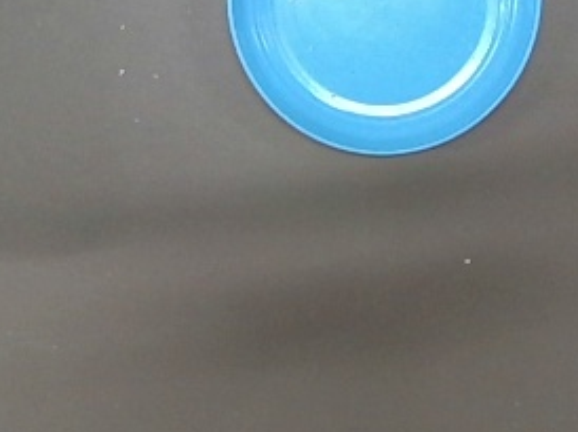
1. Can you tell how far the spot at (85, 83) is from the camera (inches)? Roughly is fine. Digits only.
22
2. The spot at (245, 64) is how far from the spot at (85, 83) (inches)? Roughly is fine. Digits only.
4
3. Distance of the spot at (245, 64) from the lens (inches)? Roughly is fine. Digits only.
20
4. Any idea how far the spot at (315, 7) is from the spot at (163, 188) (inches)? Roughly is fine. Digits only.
6
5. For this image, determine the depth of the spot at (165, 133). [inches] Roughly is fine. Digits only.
22
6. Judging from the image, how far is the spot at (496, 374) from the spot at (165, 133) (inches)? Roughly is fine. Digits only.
11
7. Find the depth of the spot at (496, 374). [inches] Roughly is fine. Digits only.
23
